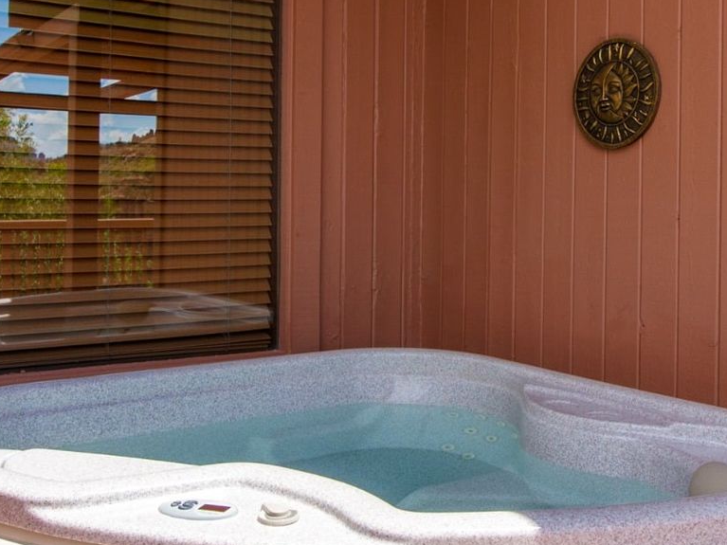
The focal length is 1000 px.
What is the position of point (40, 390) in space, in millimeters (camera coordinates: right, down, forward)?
(-705, 262, 2194)

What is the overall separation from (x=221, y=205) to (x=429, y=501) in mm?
1225

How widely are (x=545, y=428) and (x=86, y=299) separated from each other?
4.25ft

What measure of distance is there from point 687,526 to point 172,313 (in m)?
1.89

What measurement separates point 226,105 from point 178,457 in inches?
45.8

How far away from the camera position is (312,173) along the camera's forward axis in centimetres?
305

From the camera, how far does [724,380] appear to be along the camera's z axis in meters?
2.27

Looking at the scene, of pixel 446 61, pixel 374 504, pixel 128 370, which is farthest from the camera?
pixel 446 61

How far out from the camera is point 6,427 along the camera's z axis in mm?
2095

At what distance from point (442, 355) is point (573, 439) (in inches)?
24.9

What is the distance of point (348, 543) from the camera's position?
47.7 inches

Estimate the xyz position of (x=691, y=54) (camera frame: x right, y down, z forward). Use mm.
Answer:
(775, -511, 2358)

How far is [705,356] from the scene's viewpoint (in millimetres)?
2317

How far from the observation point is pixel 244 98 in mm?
3016

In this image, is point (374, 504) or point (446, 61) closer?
point (374, 504)

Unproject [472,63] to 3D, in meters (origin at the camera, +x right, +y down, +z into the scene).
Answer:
(0.34, -0.64, 3.12)

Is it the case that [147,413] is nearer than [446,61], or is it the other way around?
[147,413]

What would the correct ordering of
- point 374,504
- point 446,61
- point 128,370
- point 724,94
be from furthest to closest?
point 446,61 > point 128,370 > point 724,94 > point 374,504

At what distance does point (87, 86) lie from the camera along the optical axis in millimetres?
2712

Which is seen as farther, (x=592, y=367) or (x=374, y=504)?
(x=592, y=367)

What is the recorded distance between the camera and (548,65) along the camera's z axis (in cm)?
281

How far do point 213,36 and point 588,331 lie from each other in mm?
1368

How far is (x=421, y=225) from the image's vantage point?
3283mm
